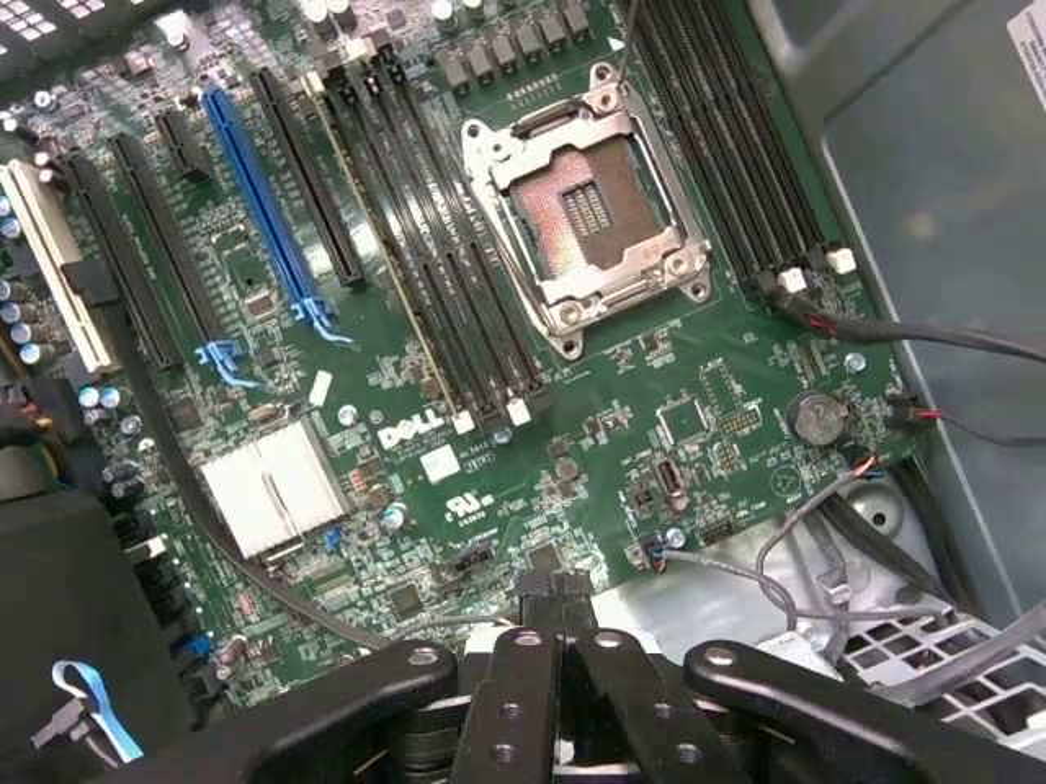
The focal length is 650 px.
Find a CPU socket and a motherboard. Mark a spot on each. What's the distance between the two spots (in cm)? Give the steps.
CPU socket: at (576, 183), depth ≈ 25.4 cm
Motherboard: at (442, 257), depth ≈ 25.3 cm
Gap across the image ≈ 6.0 cm
Depth gap = 25.4 - 25.3 = 0.1 cm
Total distance = sqrt(gap across the image^2 + depth gap^2) = sqrt(6.0^2 + 0.1^2) = 6.0 cm
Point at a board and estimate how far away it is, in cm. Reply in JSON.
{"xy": [680, 379], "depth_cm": 25.9}
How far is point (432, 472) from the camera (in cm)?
26.0
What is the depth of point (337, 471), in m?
0.260
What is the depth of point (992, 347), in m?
0.177
